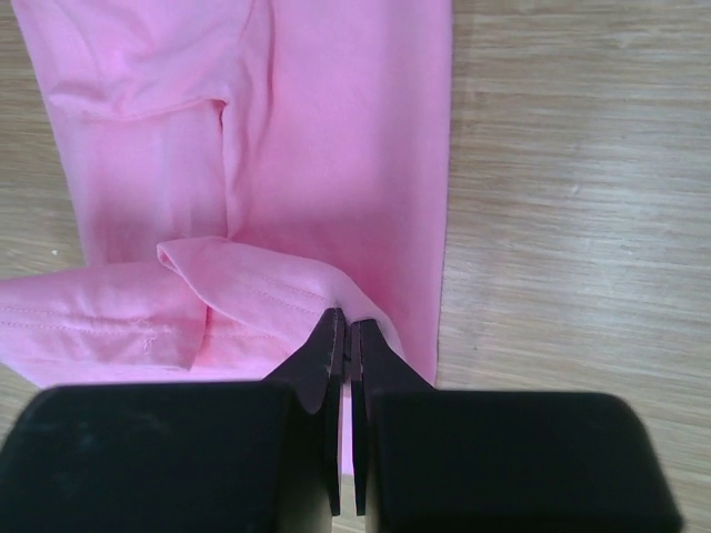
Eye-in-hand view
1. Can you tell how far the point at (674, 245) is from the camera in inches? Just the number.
7.1
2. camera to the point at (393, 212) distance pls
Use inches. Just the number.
7.9
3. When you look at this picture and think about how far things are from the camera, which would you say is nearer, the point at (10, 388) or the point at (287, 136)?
point at (287, 136)
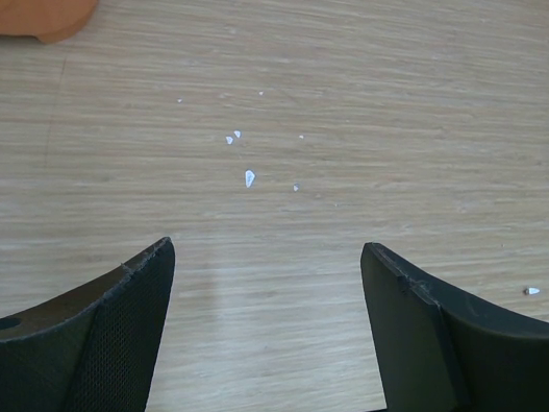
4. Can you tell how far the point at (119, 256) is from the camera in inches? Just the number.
13.6
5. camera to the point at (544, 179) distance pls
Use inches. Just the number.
19.4
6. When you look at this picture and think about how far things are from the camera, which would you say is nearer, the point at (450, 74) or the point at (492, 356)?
point at (492, 356)
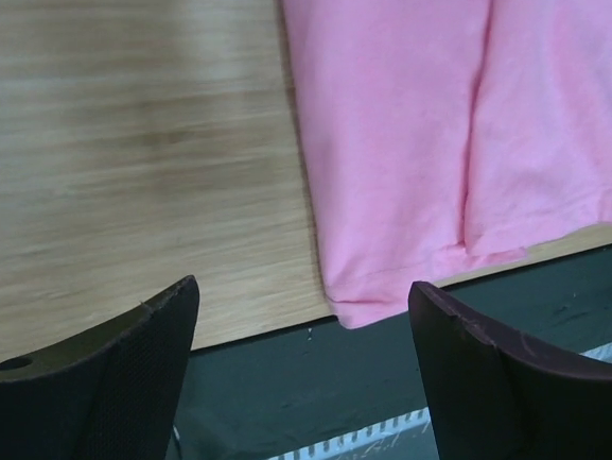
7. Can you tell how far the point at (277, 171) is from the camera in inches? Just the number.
7.5
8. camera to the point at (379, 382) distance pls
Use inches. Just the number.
11.0
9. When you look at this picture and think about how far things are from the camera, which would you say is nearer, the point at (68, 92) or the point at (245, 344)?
point at (68, 92)
